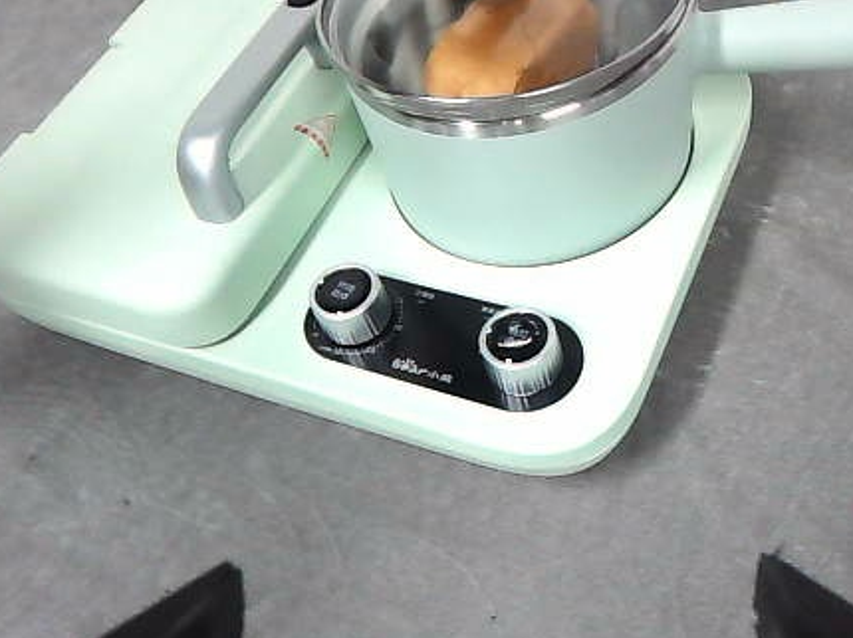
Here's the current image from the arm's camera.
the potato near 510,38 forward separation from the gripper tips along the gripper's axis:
295 mm.
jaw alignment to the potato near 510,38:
5 mm to the right; 68 mm up.
